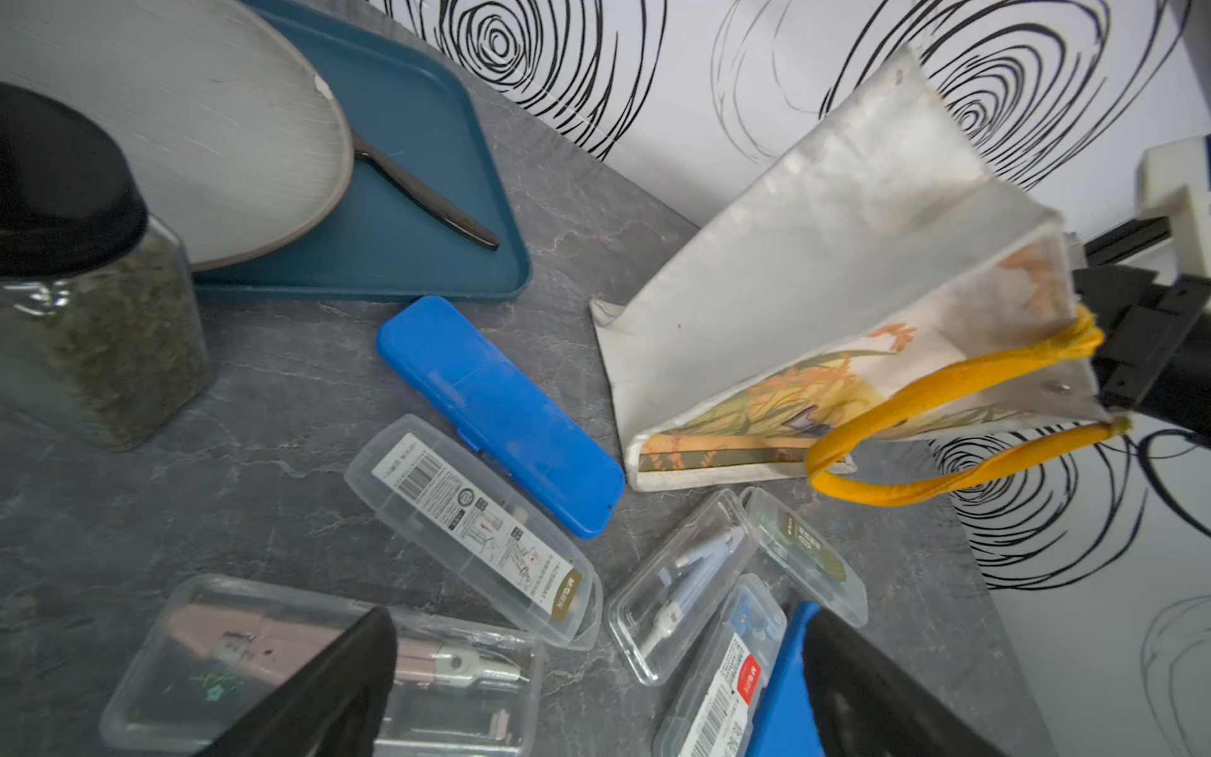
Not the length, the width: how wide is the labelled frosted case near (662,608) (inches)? Approximately 2.1 inches
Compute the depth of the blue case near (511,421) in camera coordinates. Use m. Approximately 0.239 meters
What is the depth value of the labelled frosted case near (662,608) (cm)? Approximately 24.9 centimeters
